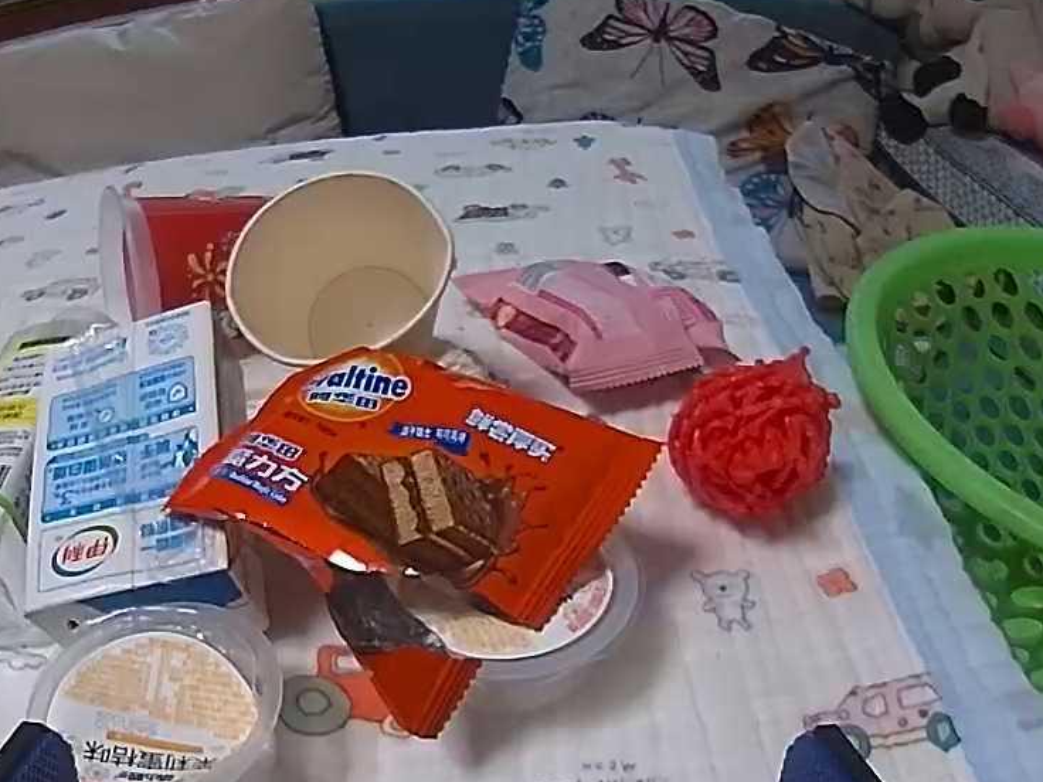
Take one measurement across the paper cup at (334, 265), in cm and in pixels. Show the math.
Actual size ≈ 8.0 cm
Edges: (225, 289), (454, 239)
Size in pixels = √((454 - 225)² + (289 - 239)²) = 234 px
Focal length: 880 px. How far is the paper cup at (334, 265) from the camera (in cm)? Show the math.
Depth = focal length · actual size / size in pixels = 880 · 8.0 / 234 = 30.1 cm
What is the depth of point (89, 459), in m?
0.26
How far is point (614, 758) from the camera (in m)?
0.22
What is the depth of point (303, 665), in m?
0.26
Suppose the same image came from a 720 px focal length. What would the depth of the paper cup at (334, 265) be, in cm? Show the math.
Depth = focal length · actual size / size in pixels = 720 · 8.0 / 234 = 24.6 cm
